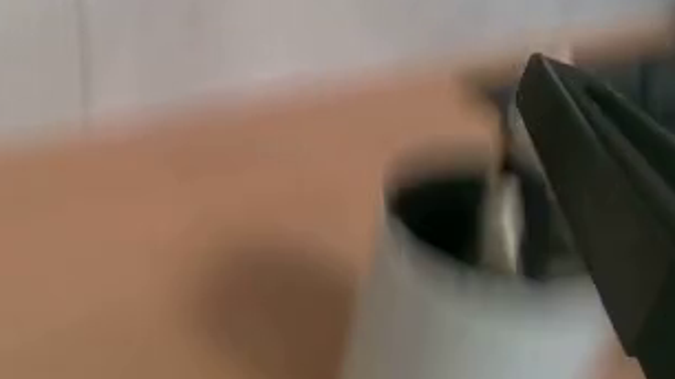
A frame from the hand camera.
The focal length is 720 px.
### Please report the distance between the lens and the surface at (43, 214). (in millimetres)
~630 mm

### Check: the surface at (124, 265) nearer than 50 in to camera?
yes

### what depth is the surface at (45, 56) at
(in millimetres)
~656 mm

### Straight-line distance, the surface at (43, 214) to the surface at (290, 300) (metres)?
~0.239 m

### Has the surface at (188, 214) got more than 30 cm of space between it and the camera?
yes

